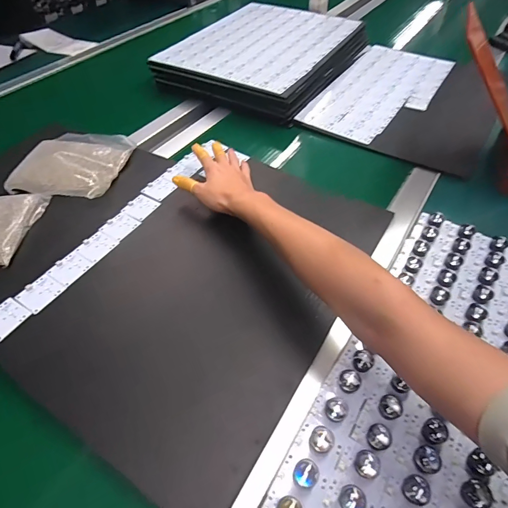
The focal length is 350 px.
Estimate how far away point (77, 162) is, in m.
0.61
